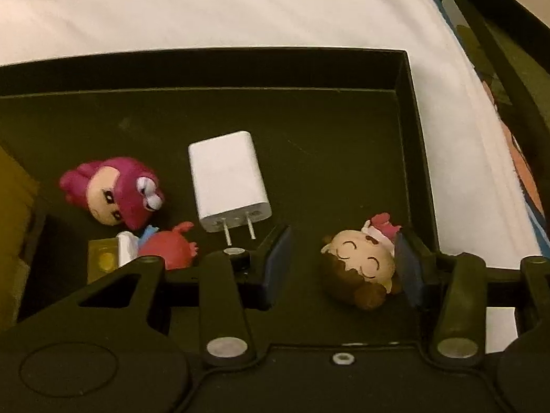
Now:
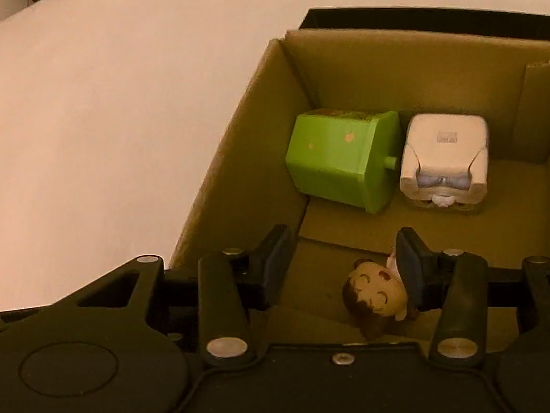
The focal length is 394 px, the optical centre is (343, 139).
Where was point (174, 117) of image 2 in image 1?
out of view
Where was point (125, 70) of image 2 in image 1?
out of view
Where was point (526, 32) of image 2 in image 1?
[80, 73]
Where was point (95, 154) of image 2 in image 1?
out of view
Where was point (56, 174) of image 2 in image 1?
out of view
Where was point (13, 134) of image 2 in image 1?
out of view
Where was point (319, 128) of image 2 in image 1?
out of view
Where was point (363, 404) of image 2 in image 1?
on the gripper
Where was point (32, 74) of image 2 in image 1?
out of view
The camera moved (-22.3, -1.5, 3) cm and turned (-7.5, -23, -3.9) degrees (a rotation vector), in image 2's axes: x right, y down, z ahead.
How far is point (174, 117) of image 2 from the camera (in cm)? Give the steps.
Match in image 1: out of view, so can't triangulate
Depth ≈ 33.4 cm
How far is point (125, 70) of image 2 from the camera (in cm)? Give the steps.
Match in image 1: out of view, so can't triangulate
Depth ≈ 39.8 cm
